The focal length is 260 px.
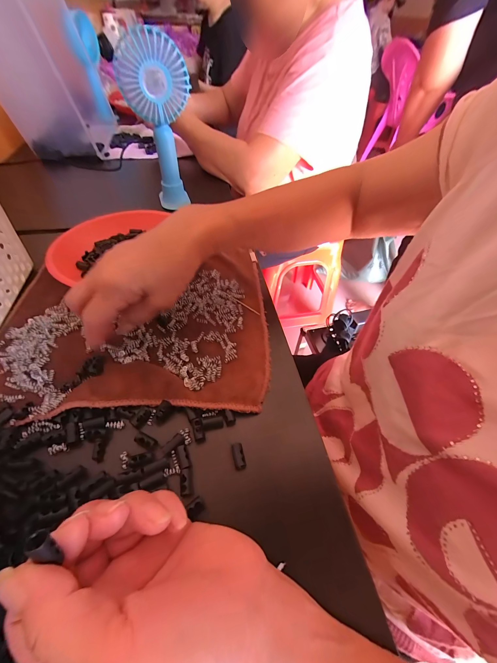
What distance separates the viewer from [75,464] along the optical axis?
22.3 cm

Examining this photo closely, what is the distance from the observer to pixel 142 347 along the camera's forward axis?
11.15 inches

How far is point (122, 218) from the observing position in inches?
16.64

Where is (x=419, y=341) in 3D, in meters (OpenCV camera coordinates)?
(0.126, 0.007, 0.194)

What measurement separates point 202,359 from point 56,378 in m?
0.14

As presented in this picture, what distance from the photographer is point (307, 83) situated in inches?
20.64

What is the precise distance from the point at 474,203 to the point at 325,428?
26.6 cm

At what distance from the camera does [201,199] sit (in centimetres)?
72.6

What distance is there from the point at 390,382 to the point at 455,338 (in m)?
0.06

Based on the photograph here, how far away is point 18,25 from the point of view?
470mm

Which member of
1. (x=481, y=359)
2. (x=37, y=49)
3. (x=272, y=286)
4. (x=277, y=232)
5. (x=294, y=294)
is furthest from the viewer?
(x=294, y=294)

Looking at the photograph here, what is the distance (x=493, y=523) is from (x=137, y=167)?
87.5 cm

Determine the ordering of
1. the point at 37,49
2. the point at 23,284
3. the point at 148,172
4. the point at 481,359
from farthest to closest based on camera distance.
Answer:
the point at 148,172 > the point at 37,49 > the point at 23,284 > the point at 481,359

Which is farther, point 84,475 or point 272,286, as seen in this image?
point 272,286

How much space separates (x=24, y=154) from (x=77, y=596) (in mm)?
971

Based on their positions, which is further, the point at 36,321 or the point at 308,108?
the point at 308,108

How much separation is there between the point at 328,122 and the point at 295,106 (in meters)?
0.12

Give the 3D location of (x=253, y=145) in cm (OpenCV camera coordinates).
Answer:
(1.0, -37.3, 52.9)

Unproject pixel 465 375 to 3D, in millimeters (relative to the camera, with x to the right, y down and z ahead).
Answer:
(140, 28, 171)

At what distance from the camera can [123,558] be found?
141 millimetres

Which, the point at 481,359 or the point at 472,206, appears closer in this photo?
the point at 481,359

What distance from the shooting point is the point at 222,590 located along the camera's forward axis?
0.397 feet

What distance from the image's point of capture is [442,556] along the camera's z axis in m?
0.16
